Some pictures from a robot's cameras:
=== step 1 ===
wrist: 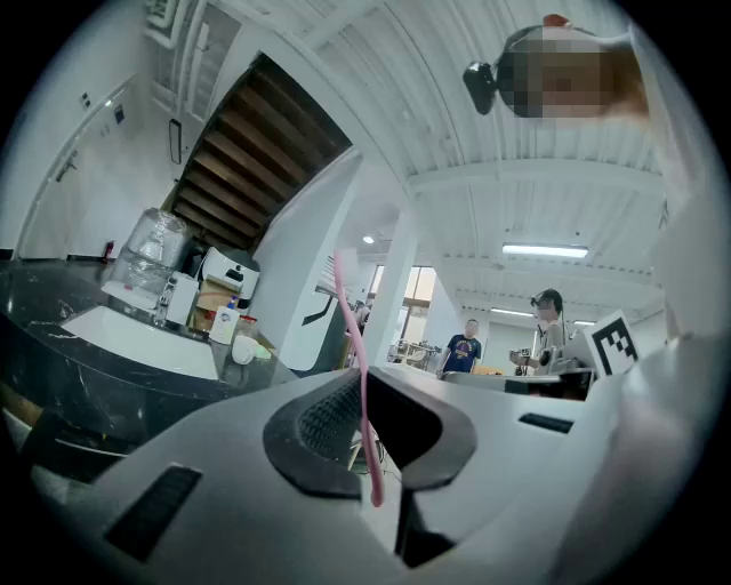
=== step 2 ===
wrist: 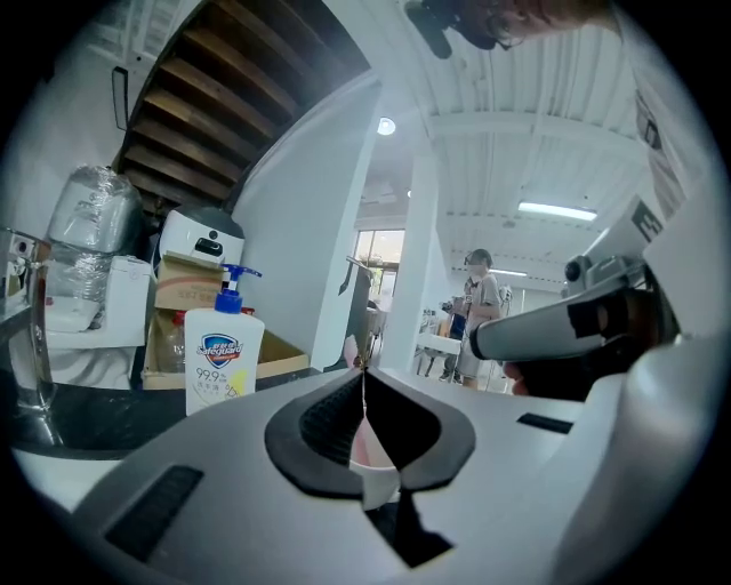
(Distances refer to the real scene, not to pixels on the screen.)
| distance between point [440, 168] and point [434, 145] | 0.27 metres |
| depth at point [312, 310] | 0.72 metres |
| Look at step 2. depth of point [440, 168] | 1.66 metres |
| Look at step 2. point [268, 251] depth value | 0.99 metres |
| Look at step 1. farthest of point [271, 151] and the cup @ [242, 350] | Point [271, 151] |
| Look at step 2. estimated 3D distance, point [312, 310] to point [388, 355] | 0.90 metres |
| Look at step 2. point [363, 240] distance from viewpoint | 5.78 metres |
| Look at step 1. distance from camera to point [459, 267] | 3.18 metres |
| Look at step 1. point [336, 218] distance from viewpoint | 1.32 metres |
